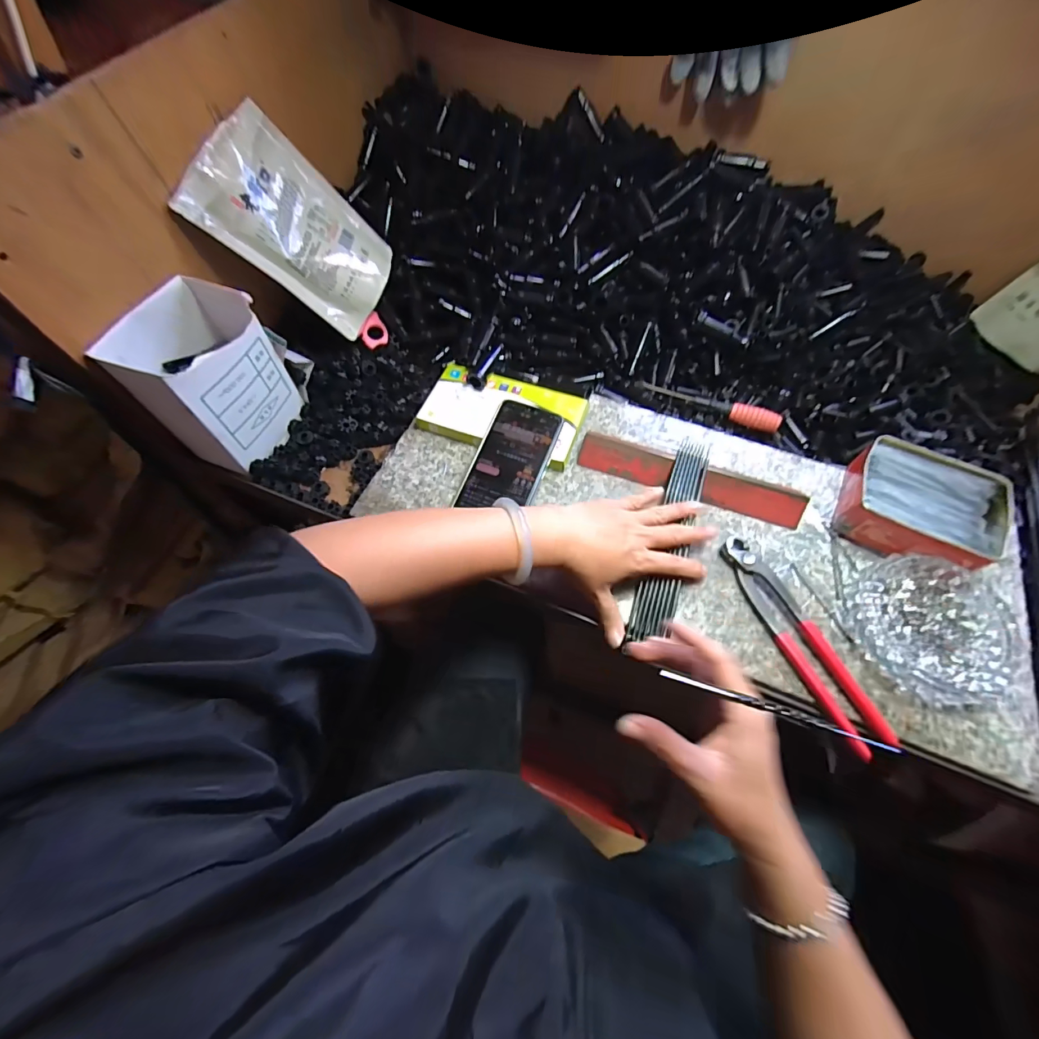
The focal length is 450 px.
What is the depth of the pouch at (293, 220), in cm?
48.9
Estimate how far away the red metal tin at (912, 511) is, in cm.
43.4
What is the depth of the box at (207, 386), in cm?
46.8
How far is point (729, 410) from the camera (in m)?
0.51
